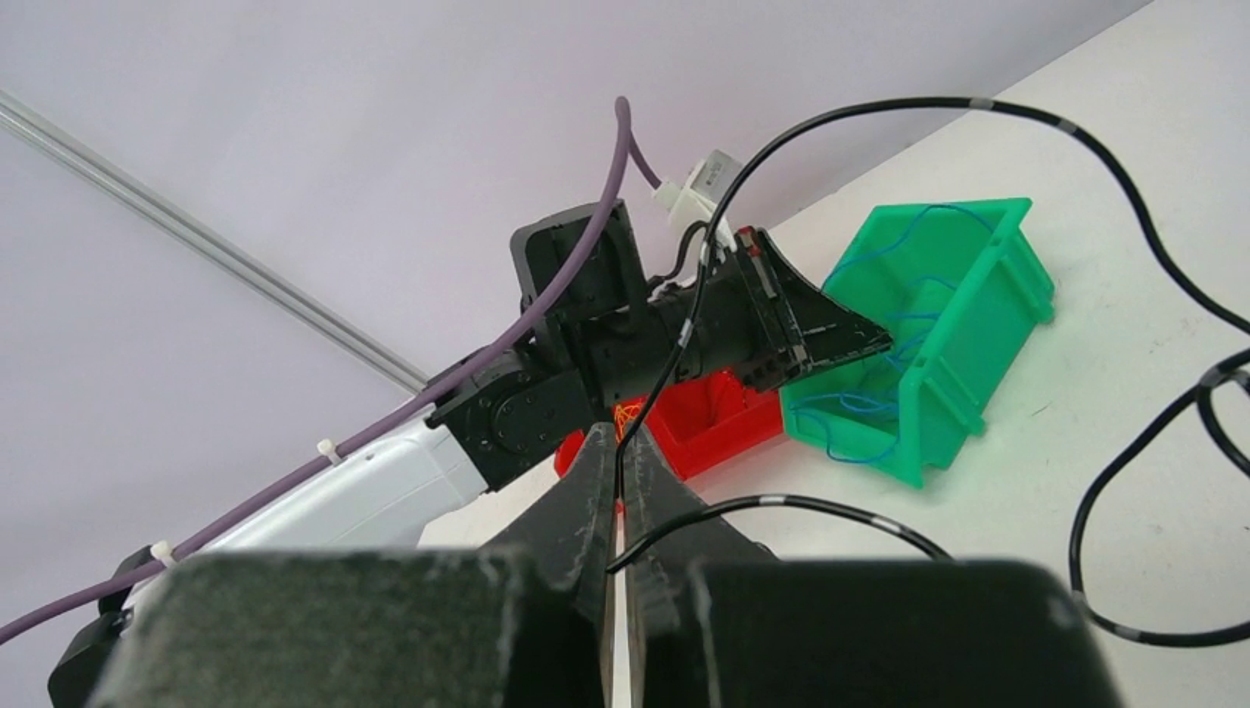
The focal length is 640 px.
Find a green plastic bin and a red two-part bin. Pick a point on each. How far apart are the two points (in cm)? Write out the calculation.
Green plastic bin: pixel (939, 273), depth: about 47.4 cm
Red two-part bin: pixel (731, 421), depth: about 49.6 cm
Gap in the image plane: about 18.9 cm
Depth gap = 49.6 - 47.4 = 2.2 cm
Distance = sqrt(gap in the image plane^2 + depth gap^2) = sqrt(18.9^2 + 2.2^2) = 19.0 cm
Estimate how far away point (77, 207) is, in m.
0.828
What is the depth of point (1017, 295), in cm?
38.5
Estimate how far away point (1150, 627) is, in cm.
28.4
